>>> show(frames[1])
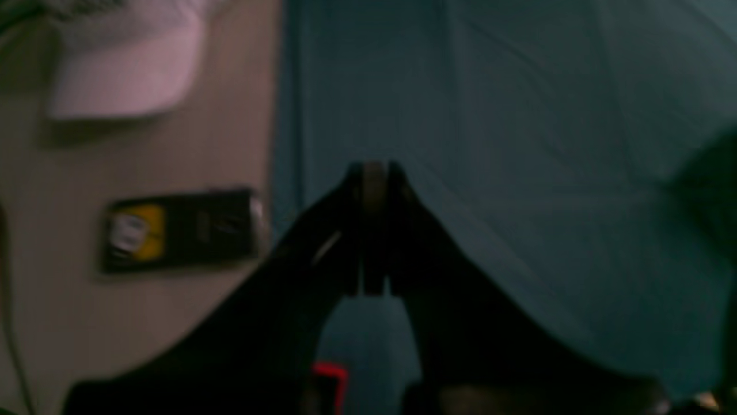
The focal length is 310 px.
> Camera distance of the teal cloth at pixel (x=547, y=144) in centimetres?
26.9 cm
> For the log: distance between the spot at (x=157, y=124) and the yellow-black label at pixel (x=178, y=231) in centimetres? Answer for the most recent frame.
12.2 cm
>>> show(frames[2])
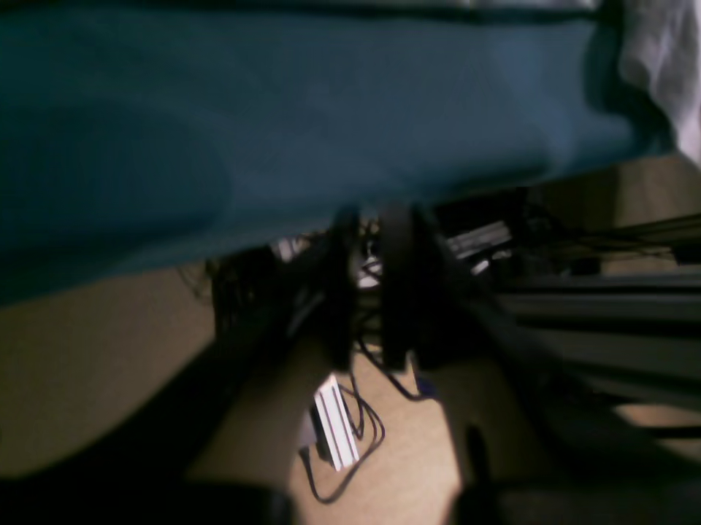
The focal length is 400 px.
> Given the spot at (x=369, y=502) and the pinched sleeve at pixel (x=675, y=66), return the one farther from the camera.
the spot at (x=369, y=502)
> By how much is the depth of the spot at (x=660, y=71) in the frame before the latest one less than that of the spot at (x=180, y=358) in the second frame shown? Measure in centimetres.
64.2 cm
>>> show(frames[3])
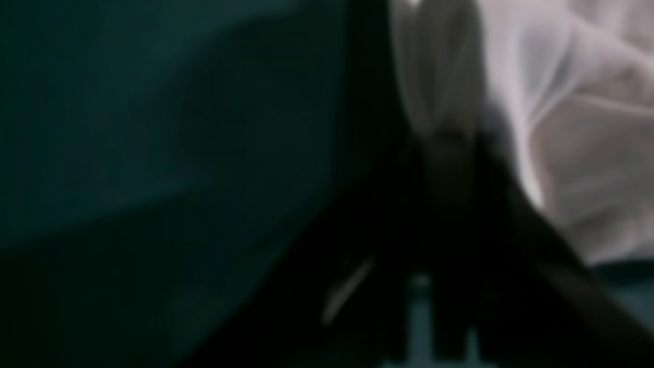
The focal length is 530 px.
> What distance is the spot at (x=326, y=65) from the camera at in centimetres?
11.9 cm
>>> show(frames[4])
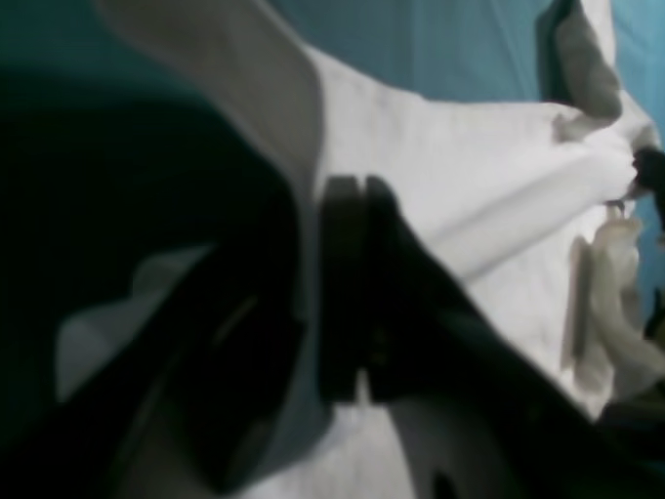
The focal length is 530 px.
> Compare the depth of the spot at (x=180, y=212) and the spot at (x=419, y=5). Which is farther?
the spot at (x=419, y=5)
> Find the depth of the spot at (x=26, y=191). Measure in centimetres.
12.6 cm
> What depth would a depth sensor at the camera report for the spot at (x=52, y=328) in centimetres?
13.1 cm
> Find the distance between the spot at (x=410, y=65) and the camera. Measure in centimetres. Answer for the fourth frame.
25.0 cm
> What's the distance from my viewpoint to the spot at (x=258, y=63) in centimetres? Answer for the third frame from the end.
17.9 cm
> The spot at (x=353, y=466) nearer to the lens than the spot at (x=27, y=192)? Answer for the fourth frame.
no
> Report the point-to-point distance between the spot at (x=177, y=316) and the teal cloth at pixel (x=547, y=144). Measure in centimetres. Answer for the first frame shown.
35.4 cm
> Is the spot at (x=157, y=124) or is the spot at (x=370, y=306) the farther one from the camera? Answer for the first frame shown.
the spot at (x=157, y=124)
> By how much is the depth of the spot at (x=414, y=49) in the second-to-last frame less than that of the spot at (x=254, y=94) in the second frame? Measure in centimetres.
5.9 cm
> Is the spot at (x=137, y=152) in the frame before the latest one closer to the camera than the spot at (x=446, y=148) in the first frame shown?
yes
